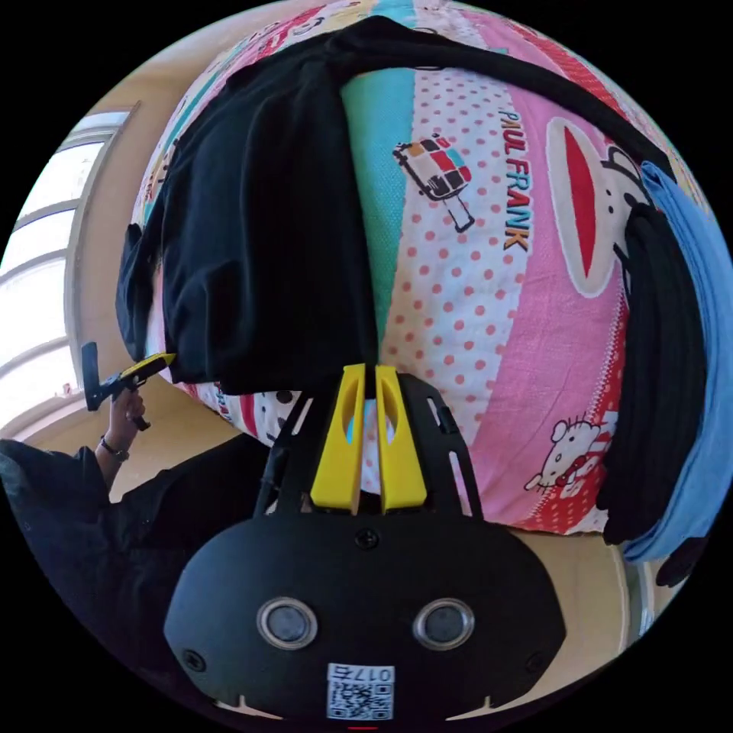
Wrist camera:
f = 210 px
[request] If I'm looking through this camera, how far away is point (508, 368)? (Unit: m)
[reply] 0.15 m
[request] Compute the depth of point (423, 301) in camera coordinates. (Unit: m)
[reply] 0.17 m
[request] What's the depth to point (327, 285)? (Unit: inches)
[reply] 7 in
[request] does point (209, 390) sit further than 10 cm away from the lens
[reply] yes
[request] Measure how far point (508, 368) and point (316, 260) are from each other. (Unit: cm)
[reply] 19 cm
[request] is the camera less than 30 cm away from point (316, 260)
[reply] yes
